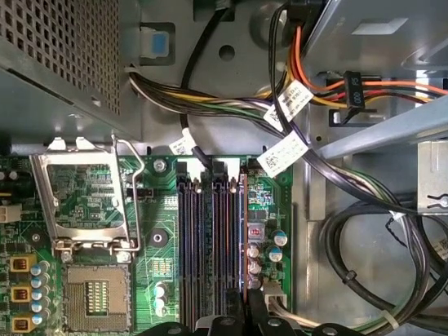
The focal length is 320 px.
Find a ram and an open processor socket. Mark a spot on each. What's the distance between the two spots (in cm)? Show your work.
Ram: at (245, 236), depth ≈ 18.6 cm
Open processor socket: at (95, 294), depth ≈ 19.6 cm
Difference in the image plane ≈ 9.8 cm
Depth difference = 19.6 − 18.6 = 1.0 cm
Total distance = √(difference in the image plane² + depth difference²) = √(9.8² + 1.0²) = 9.9 cm
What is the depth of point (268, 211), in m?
0.194
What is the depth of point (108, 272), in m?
0.195
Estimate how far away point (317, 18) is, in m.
0.137
